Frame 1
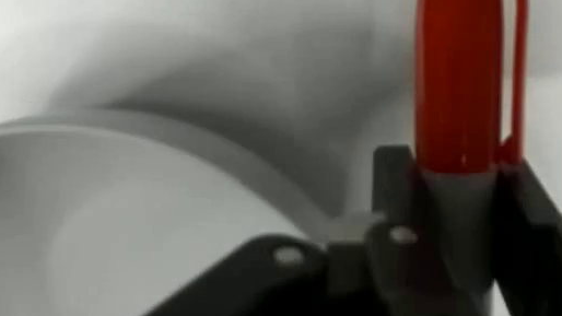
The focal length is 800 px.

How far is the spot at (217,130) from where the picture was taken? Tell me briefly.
Looks like 0.253 m.

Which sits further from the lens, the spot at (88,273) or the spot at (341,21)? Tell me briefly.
The spot at (88,273) is deeper.

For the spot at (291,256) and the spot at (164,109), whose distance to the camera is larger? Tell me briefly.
The spot at (164,109) is the farther one.

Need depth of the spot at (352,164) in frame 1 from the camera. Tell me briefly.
The camera is 0.249 m from the spot at (352,164) in frame 1.

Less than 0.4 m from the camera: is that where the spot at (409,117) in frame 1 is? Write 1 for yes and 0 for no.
1

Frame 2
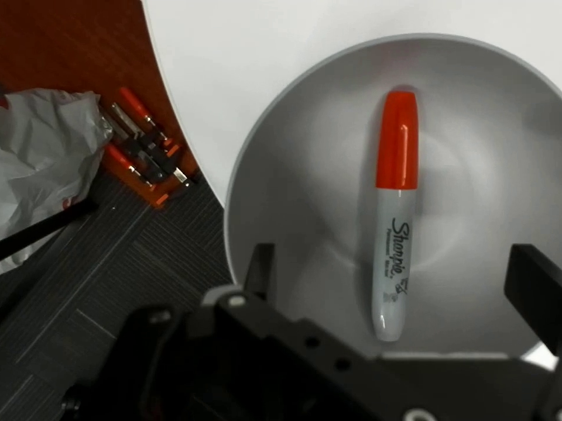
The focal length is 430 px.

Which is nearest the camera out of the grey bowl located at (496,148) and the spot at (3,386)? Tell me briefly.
The grey bowl located at (496,148) is the nearer one.

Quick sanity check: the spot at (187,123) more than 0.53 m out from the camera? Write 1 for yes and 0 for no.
0

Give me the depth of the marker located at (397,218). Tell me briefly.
Depth: 0.226 m.

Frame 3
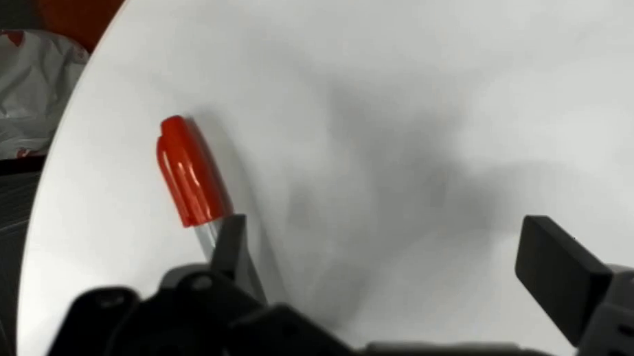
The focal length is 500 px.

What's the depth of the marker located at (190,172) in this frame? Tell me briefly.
0.212 m from the camera.

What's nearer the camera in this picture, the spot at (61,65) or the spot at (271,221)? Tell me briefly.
I'd say the spot at (271,221).

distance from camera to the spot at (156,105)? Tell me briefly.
It's about 0.231 m away.

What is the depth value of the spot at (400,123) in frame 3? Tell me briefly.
Approximately 0.217 m.

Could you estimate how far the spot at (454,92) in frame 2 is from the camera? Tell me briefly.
It's about 0.208 m away.

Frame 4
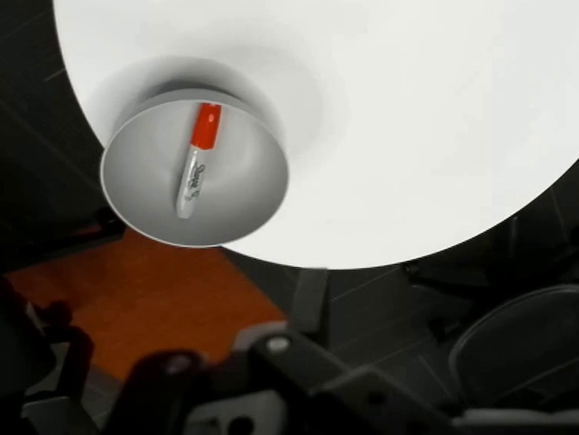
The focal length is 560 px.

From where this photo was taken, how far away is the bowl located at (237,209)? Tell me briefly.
Estimated at 0.609 m.

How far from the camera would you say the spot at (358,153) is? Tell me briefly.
Estimated at 0.631 m.

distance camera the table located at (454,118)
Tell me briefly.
Its depth is about 0.611 m.

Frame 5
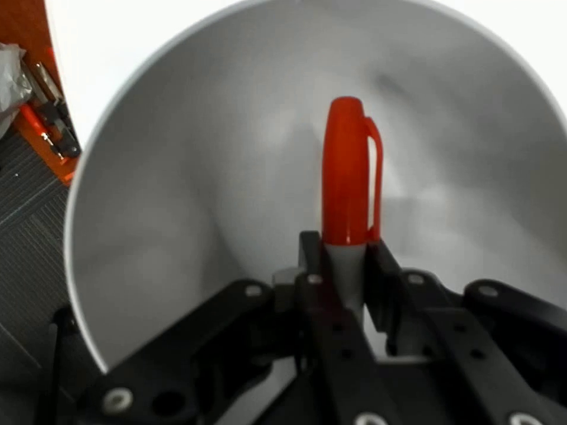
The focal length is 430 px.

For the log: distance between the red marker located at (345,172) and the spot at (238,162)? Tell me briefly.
Around 0.058 m, point to point.

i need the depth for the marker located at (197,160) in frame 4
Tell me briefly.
0.580 m or so.

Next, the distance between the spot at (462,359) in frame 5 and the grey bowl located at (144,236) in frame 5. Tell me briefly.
Roughly 0.118 m.

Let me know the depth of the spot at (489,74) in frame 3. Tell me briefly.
I'd estimate 0.209 m.

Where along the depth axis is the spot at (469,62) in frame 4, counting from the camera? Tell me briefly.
Somewhere near 0.569 m.

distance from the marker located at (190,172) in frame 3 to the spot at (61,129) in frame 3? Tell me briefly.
Best guess: 0.079 m.

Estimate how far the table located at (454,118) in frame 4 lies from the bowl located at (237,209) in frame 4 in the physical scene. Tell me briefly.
It's about 0.257 m.

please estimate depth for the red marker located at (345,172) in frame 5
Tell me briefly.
About 0.152 m.

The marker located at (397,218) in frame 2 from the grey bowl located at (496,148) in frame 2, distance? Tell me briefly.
About 0.066 m apart.

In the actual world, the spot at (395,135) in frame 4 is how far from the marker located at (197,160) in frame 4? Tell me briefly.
About 0.213 m apart.

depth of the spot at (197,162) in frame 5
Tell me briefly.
Approximately 0.178 m.

